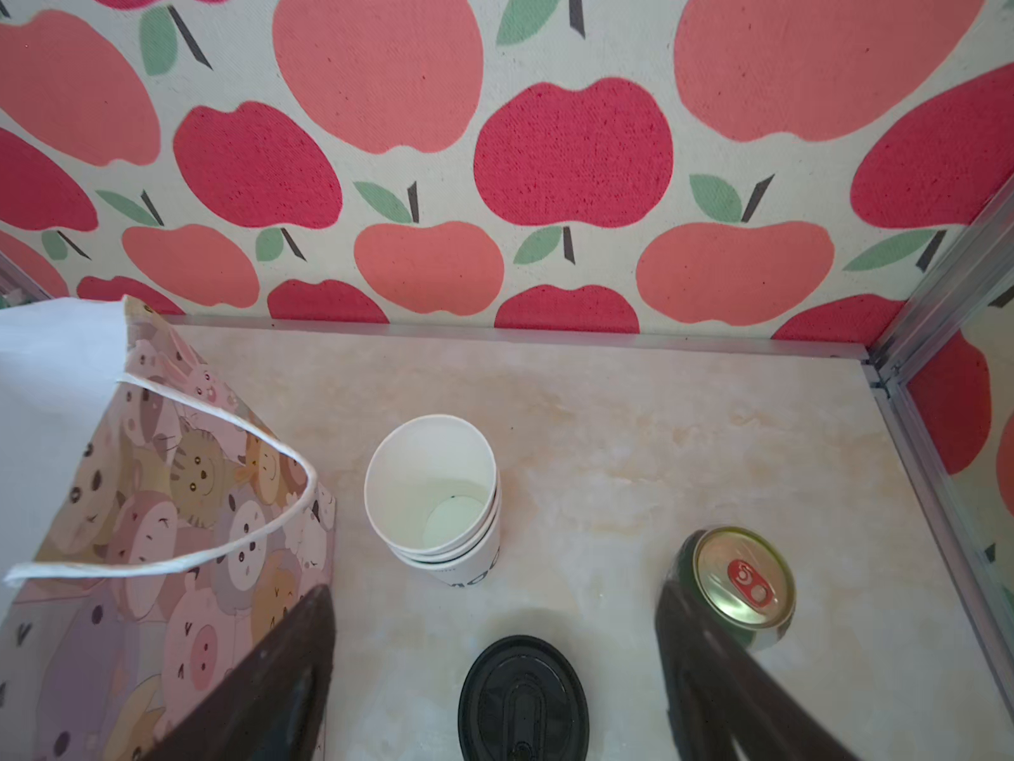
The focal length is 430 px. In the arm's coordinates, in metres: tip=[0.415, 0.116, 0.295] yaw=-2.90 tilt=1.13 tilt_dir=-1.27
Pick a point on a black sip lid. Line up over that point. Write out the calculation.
Black sip lid: pixel (521, 698)
Spot straight below the gripper: (533, 680)
Gap right in the image ~ -0.008 m
Gap up in the image ~ -0.009 m
Image right, in the arm's axes = (cos(yaw), sin(yaw)) = (cos(-2.90), sin(-2.90)) = (-0.971, -0.239)
Image up, in the arm's axes = (-sin(yaw), cos(yaw)) = (0.239, -0.971)
Move = gap right * image right + gap up * image up = -0.008 * (-0.971, -0.239) + (-0.009) * (0.239, -0.971) = (0.006, 0.011) m
New position = tip + move = (0.415, 0.116) + (0.006, 0.011) = (0.421, 0.127) m
Length of the move = sqrt(0.006**2 + 0.011**2) = 0.013 m
Already lined up (within 0.02 m)? 0.013 < 0.02, so yes
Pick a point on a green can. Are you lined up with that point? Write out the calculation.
Green can: pixel (741, 579)
Spot straight below the gripper: (533, 680)
Gap right in the image ~ 0.127 m
Gap up in the image ~ 0.040 m
Image right, in the arm's axes = (cos(yaw), sin(yaw)) = (cos(-2.90), sin(-2.90)) = (-0.971, -0.239)
Image up, in the arm's axes = (-sin(yaw), cos(yaw)) = (0.239, -0.971)
Move = gap right * image right + gap up * image up = 0.127 * (-0.971, -0.239) + 0.040 * (0.239, -0.971) = (-0.114, -0.069) m
New position = tip + move = (0.415, 0.116) + (-0.114, -0.069) = (0.301, 0.047) m
Length of the move = sqrt((-0.114)**2 + (-0.069)**2) = 0.133 m
Lined up (within 0.02 m)? 0.133 >= 0.02, so no
